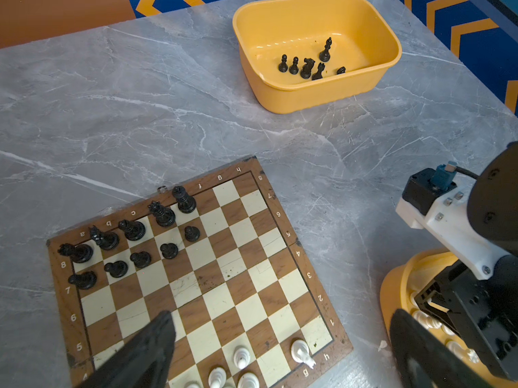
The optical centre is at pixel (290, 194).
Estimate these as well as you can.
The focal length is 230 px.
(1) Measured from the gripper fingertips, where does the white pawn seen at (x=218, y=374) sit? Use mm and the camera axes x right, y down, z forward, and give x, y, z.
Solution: -59, 106, 116
